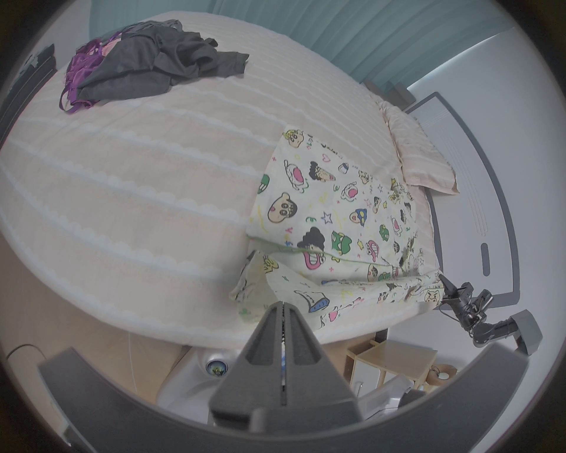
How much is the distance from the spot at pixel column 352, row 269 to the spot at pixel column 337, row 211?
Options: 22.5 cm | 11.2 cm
11.2 cm
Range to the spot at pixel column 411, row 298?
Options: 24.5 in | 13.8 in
13.8 in
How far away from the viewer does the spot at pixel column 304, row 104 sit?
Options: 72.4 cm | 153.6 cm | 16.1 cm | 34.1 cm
34.1 cm
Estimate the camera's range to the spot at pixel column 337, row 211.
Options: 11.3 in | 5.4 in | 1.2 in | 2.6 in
11.3 in
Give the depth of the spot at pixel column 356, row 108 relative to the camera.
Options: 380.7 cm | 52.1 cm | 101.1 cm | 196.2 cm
52.1 cm
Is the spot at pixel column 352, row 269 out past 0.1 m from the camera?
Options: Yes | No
Yes
